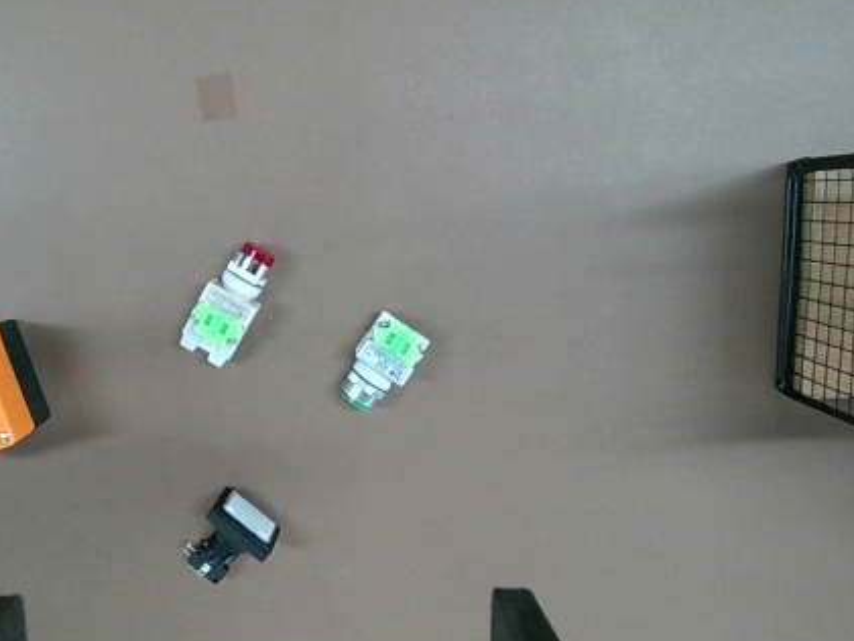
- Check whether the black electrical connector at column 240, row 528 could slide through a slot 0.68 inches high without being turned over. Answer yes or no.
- No.
